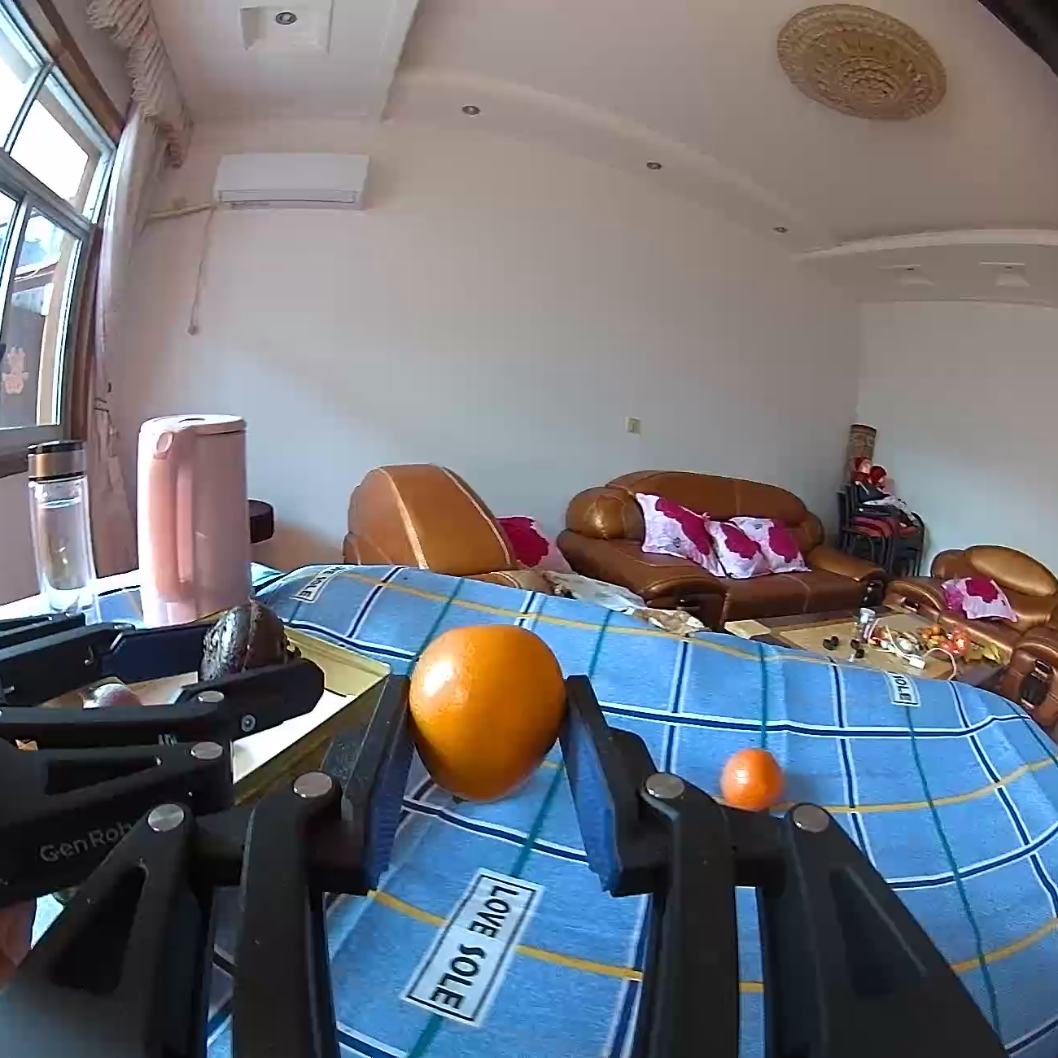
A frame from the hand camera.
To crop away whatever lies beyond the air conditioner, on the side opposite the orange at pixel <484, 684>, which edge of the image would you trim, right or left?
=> Left
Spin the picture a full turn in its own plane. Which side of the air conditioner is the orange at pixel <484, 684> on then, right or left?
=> Right
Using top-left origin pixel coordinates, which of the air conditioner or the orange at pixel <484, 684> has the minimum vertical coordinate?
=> The air conditioner
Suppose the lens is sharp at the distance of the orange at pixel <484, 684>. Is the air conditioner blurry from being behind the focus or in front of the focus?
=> Behind the focus
